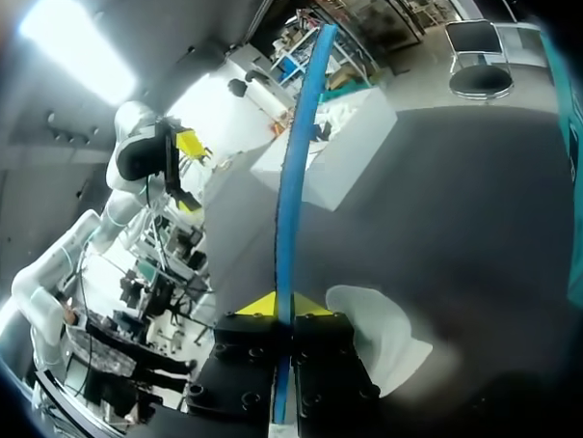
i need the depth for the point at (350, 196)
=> 37.1 cm
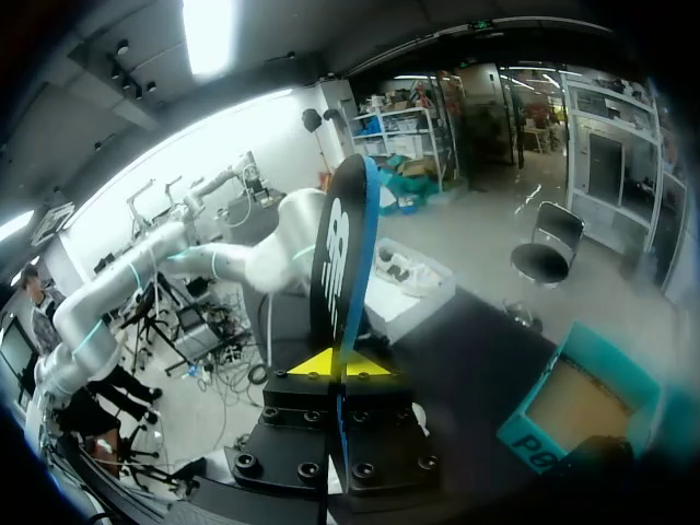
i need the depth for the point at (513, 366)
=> 43.8 cm
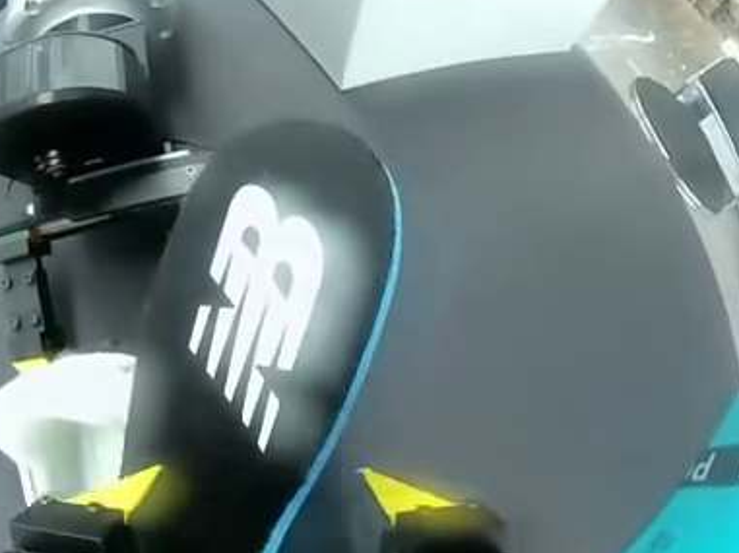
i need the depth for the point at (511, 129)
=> 29.3 cm
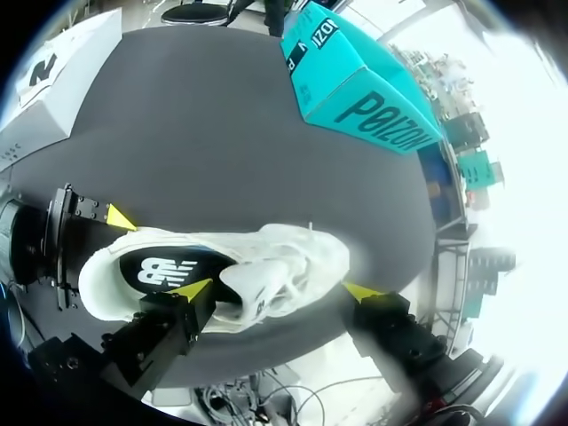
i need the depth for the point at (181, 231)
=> 19.9 cm
